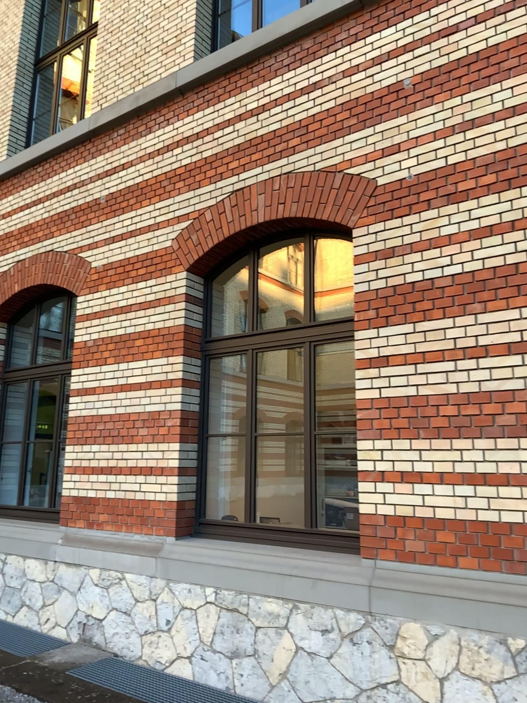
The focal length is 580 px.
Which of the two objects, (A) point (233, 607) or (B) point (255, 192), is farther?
(B) point (255, 192)

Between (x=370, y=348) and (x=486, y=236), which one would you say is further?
(x=370, y=348)

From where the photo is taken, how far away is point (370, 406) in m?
4.02

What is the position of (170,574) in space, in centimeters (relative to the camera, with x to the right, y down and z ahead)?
(-73, 183, 465)

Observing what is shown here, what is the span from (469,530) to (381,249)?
6.43 feet

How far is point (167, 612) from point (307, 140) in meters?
3.94

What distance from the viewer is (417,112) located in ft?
13.8

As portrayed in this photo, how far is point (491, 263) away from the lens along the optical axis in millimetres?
3707

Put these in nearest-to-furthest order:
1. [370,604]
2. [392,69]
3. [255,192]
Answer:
1. [370,604]
2. [392,69]
3. [255,192]

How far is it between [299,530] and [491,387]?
194cm

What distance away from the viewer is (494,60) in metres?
3.91

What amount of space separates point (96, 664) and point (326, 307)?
3.29 metres

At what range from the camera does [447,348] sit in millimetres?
3781

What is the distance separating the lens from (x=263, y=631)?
13.5 feet

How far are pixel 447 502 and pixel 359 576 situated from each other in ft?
2.45

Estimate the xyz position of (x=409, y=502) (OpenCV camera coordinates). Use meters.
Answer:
(0.94, 1.02, 3.76)

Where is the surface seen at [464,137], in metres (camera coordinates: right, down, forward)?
(1.37, -1.40, 3.96)

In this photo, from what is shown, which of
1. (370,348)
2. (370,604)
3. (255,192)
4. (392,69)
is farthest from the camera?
(255,192)

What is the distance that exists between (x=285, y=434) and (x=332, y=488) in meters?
0.61

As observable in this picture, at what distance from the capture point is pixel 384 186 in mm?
4262

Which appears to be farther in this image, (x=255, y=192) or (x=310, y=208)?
(x=255, y=192)

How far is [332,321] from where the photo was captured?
4656mm

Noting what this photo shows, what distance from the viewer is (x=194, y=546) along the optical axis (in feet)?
15.2
